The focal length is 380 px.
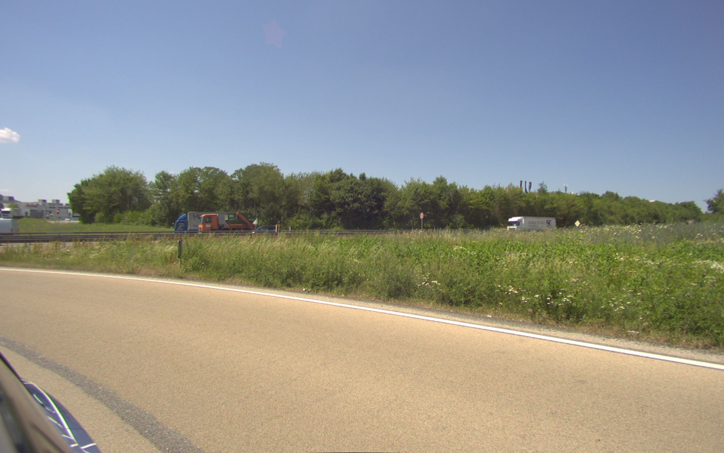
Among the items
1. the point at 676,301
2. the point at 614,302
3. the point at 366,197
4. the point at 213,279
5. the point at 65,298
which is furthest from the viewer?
the point at 366,197

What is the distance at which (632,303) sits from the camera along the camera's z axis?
5220 mm

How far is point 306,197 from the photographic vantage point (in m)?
78.8

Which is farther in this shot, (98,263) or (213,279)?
(98,263)

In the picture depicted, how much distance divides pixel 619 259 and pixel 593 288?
3060mm

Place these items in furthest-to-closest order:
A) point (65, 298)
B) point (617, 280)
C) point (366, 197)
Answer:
point (366, 197) → point (65, 298) → point (617, 280)

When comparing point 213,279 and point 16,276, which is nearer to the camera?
point 213,279

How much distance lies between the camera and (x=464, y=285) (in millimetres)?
6927

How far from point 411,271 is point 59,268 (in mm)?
11964

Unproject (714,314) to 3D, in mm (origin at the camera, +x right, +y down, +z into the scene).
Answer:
(4146, 1000, 4361)

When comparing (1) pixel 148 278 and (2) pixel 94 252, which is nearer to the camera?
(1) pixel 148 278

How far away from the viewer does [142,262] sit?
41.9 ft

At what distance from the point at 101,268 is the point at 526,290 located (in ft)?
41.5

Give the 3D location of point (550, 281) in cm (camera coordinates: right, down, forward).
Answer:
(296, 83, 573)

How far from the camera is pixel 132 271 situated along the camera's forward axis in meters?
11.1

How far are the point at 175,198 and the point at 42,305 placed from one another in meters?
79.5

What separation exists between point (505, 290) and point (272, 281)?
15.9 feet

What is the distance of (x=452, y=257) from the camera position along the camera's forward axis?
9.14 meters

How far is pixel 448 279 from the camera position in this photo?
22.7 feet

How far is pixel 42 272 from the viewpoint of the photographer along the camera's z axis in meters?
12.0

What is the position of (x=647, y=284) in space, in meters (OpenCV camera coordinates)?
(4.60, 0.91, 5.95)

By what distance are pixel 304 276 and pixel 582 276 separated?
218 inches

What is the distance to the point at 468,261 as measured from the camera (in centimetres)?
808
